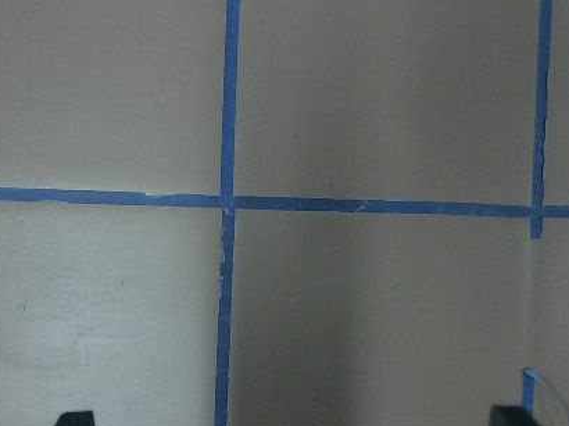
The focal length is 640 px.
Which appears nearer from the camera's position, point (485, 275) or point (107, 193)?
point (107, 193)

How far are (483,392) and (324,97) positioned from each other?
26.2 centimetres

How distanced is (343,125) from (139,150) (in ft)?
0.518

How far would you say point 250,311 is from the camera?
49.8 cm

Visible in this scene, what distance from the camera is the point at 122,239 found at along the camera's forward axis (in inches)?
19.06

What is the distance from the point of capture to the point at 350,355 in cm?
50.8

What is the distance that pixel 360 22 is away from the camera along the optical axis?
0.498m

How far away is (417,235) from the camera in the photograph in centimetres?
51.0

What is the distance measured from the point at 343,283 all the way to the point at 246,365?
98 millimetres

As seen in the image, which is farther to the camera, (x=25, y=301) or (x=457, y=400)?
(x=457, y=400)

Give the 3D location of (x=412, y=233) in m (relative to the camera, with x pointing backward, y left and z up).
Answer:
(-0.510, -0.099, -0.016)

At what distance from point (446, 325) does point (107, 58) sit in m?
0.333

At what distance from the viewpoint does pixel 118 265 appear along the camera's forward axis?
1.590 ft

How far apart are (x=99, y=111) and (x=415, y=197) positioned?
25.2 cm

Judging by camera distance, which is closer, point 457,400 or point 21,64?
point 21,64

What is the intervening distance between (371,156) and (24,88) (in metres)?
0.270

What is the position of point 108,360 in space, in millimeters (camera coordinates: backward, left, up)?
(-487, 134, -112)

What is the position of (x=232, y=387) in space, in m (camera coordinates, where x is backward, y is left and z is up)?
(-0.498, 0.040, -0.134)

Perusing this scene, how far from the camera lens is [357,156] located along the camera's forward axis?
50.2cm

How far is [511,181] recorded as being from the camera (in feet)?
1.696

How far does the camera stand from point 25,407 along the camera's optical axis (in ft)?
1.578
